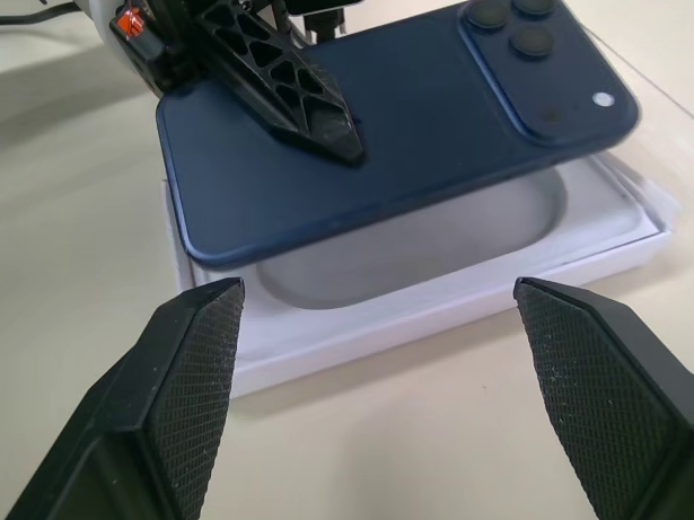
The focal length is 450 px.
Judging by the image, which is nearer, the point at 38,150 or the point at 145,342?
the point at 145,342

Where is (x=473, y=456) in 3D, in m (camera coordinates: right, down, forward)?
(0.041, 0.064, 0.145)

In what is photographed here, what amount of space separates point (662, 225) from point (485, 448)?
0.387ft

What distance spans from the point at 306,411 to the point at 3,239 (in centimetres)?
17.5

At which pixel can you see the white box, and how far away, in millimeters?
(436, 297), 172 millimeters

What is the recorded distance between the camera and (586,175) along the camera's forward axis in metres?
0.20

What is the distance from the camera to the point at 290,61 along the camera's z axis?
0.450 feet

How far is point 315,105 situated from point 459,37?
0.199 ft

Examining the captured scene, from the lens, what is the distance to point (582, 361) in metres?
0.07

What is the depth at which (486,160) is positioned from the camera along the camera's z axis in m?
0.14

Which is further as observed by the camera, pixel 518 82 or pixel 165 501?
pixel 518 82

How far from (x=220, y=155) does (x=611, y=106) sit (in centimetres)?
12.5

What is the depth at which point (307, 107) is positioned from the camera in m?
0.14

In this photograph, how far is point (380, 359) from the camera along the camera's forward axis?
16.4 cm

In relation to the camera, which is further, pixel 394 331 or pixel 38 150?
pixel 38 150

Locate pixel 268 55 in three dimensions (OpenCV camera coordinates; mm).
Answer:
(-25, -66, 142)

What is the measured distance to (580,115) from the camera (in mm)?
140

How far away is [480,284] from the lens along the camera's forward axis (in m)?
0.17
